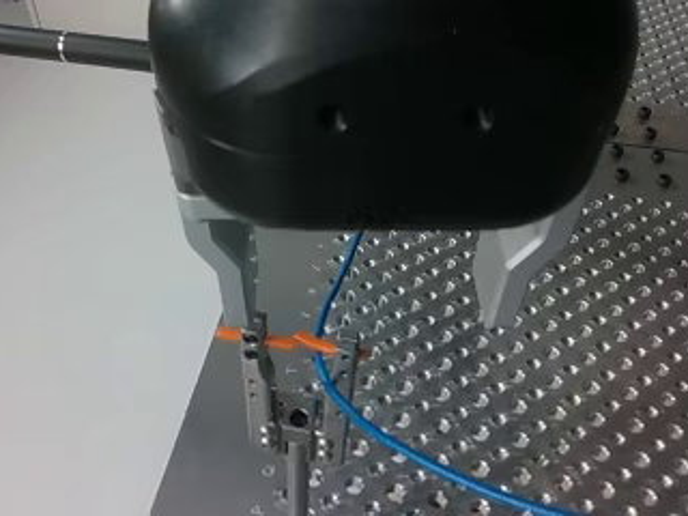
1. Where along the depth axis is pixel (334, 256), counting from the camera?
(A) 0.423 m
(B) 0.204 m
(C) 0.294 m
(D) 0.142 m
A
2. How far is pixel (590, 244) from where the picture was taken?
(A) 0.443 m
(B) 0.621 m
A
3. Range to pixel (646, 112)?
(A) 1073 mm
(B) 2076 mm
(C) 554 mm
C
